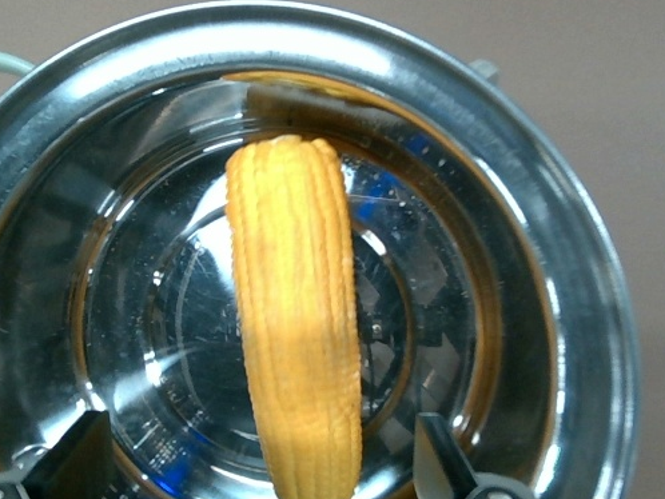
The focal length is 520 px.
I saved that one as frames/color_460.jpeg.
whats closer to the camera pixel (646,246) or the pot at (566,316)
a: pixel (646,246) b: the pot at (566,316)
b: the pot at (566,316)

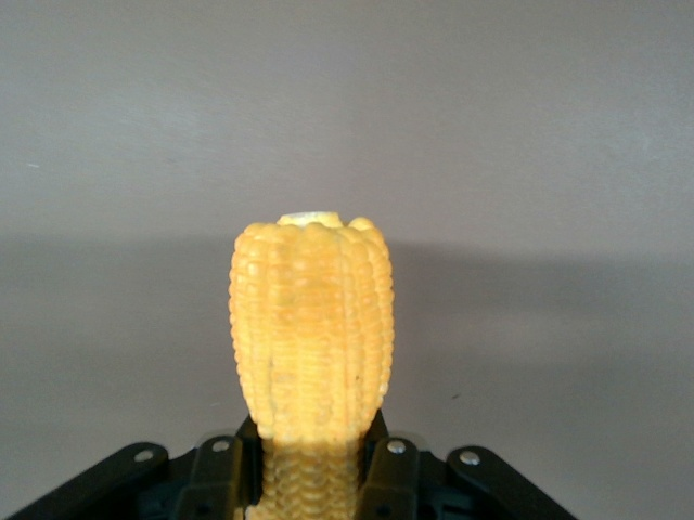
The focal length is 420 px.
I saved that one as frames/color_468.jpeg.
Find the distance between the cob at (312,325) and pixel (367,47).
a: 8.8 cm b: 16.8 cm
b: 16.8 cm

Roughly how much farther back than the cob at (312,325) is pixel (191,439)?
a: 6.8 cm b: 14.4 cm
b: 14.4 cm

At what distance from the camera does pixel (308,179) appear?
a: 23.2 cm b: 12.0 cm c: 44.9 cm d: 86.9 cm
a: 23.2 cm

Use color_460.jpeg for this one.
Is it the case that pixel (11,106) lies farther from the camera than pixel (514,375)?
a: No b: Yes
a: No

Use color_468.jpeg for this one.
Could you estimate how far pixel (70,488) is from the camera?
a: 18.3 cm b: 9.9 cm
b: 9.9 cm

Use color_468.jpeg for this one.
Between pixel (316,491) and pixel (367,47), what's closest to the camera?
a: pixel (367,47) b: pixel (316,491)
b: pixel (316,491)

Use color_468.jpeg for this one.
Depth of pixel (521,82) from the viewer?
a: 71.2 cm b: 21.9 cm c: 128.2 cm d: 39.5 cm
b: 21.9 cm

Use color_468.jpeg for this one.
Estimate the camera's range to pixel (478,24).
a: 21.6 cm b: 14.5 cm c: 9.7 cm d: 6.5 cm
a: 21.6 cm

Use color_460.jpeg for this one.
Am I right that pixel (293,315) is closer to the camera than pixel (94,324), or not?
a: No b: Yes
b: Yes

